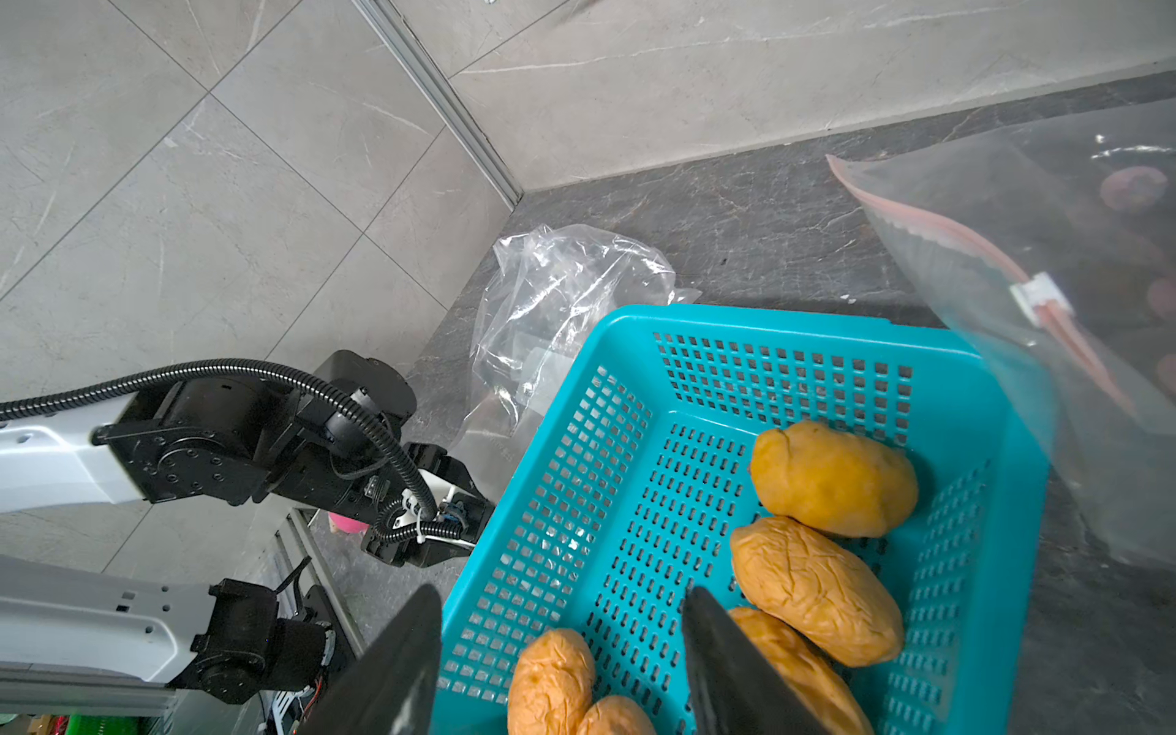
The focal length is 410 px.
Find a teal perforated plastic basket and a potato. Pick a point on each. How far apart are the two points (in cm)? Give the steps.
Teal perforated plastic basket: pixel (631, 496), depth: about 36.8 cm
Potato: pixel (798, 575), depth: about 22.3 cm
Offset across the image: about 6.8 cm
Depth offset = 36.8 - 22.3 = 14.5 cm
Straight-line distance = sqrt(offset across the image^2 + depth offset^2) = sqrt(6.8^2 + 14.5^2) = 16.0 cm
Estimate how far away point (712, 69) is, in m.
0.496
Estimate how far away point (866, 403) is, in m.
0.247
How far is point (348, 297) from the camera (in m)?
0.734
